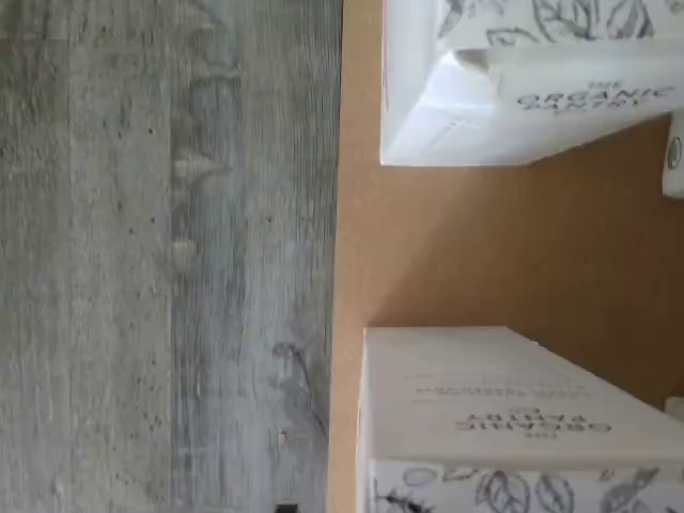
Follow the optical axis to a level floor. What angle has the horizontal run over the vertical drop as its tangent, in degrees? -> roughly 3 degrees
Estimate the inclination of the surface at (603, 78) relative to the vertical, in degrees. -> roughly 6 degrees
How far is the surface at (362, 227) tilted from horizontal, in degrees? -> roughly 3 degrees
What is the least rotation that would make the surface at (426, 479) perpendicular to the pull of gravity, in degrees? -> roughly 15 degrees
